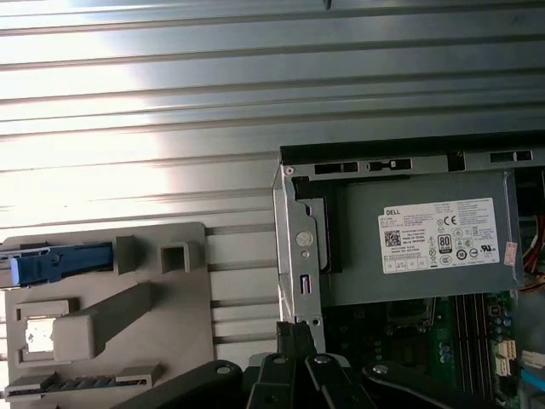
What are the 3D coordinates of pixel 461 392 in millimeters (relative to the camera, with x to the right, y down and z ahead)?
(52, 51, 92)

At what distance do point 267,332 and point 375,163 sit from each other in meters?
0.241

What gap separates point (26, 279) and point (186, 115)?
0.232 meters

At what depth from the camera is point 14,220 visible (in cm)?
36.8

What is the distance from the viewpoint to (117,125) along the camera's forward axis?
0.375 m

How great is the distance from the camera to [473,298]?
353 millimetres

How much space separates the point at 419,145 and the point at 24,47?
43.1 centimetres

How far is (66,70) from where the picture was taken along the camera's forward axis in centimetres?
37.6

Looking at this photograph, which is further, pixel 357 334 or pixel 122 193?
pixel 122 193

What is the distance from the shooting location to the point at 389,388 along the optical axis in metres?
0.100

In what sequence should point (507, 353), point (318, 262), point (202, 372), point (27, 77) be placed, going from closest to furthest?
point (202, 372) → point (318, 262) → point (507, 353) → point (27, 77)

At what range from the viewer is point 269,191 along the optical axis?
1.233ft

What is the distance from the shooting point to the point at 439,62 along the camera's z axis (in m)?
0.387

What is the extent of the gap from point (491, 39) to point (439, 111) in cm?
10.7

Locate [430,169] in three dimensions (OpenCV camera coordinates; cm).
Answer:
(9.9, -2.5, 21.0)

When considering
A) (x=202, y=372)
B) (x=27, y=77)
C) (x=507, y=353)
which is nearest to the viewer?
(x=202, y=372)

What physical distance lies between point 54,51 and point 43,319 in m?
0.295

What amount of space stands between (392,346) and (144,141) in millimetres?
348

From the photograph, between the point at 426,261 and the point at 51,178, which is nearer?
the point at 426,261

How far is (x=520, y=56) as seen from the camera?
390 millimetres

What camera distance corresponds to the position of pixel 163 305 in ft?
1.193

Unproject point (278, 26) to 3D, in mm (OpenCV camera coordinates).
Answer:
(7, -209, 383)
